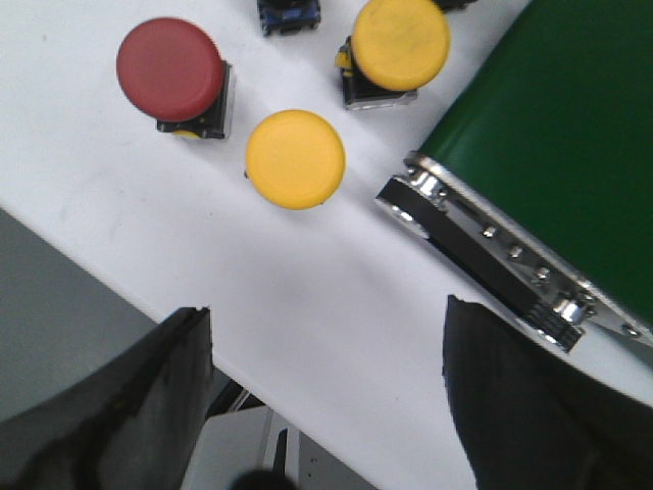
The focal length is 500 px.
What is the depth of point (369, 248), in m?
0.268
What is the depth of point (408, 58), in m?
0.189
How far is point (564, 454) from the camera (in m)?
0.067
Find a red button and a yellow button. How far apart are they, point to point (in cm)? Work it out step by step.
Red button: at (168, 65), depth ≈ 18.1 cm
Yellow button: at (296, 152), depth ≈ 18.8 cm
Gap in the image plane ≈ 5.4 cm
Depth gap = 18.8 − 18.1 = 0.7 cm
Total distance = √(gap in the image plane² + depth gap²) = √(5.4² + 0.7²) = 5.4 cm
